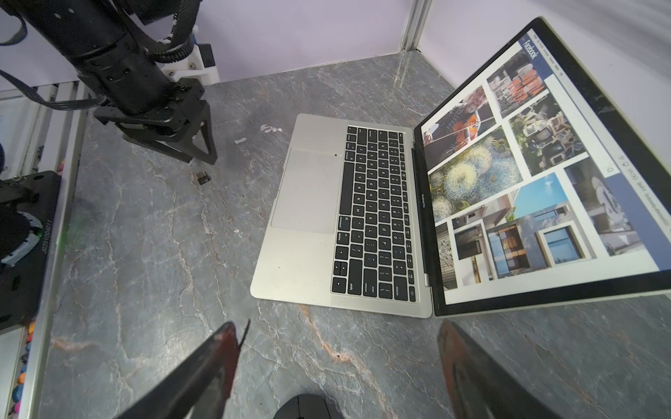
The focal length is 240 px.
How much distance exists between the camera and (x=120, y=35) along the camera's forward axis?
197mm

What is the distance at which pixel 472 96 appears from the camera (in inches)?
13.00

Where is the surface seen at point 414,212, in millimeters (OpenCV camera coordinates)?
(113, 11, 345)

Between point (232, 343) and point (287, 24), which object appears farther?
point (287, 24)

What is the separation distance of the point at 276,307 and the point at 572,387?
331 mm

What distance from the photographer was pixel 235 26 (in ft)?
1.508

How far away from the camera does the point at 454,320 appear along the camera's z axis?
0.280 metres

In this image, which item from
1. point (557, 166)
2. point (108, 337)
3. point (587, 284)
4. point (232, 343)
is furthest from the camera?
point (108, 337)

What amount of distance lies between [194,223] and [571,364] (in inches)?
18.95

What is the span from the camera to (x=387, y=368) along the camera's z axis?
0.250 meters

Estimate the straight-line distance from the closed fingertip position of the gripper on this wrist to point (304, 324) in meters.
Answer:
0.190

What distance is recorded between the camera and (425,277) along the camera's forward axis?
0.975 feet

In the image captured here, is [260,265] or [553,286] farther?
[260,265]

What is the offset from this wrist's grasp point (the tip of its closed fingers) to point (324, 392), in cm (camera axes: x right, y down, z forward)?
(-1.3, 12.6, 14.0)

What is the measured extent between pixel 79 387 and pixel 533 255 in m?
0.437

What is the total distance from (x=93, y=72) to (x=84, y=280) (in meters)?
0.219

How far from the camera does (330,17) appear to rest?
0.516m

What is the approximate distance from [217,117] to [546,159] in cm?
47.8

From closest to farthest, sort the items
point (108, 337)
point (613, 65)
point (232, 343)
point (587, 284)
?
point (232, 343), point (587, 284), point (108, 337), point (613, 65)

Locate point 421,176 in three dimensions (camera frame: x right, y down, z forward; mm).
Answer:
(134, -41, 373)

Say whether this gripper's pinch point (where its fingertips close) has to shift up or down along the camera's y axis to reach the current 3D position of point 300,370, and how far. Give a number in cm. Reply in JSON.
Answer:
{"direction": "down", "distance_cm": 11.1}

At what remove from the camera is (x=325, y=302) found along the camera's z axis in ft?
0.890

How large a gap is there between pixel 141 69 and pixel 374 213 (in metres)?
0.296

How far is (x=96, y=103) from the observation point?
22.3cm

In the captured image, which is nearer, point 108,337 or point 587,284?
point 587,284

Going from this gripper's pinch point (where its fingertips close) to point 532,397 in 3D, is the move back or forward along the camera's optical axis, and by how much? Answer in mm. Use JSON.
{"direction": "back", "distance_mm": 35}

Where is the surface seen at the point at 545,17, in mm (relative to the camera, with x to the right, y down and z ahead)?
(344, -287, 387)
